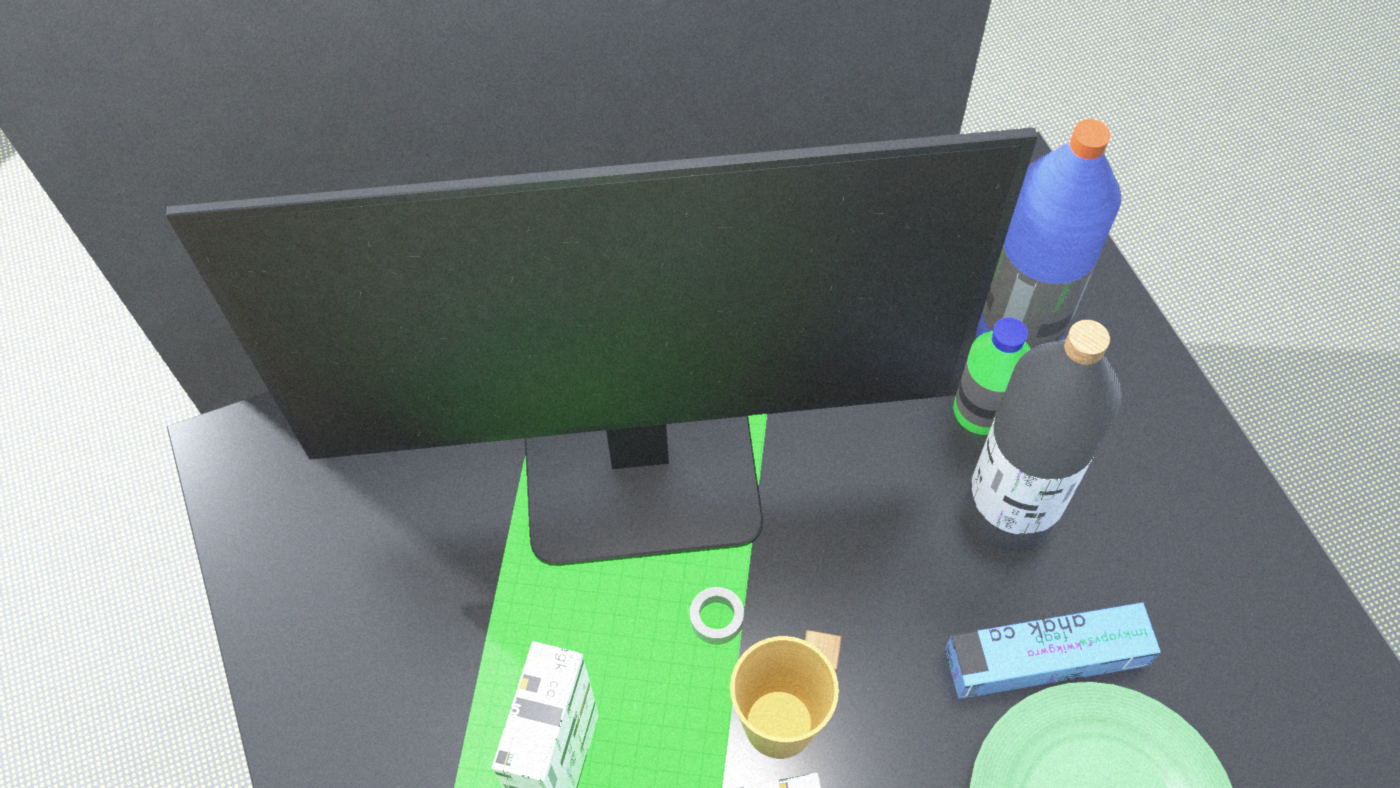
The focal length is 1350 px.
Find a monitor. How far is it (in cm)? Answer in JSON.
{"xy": [618, 316], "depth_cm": 104.7}
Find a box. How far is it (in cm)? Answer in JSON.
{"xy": [548, 722], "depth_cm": 101.7}
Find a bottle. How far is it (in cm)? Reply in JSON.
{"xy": [1055, 237], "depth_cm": 117.1}
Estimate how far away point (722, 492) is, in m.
1.286
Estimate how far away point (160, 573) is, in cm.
199.6
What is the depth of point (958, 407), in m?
1.322
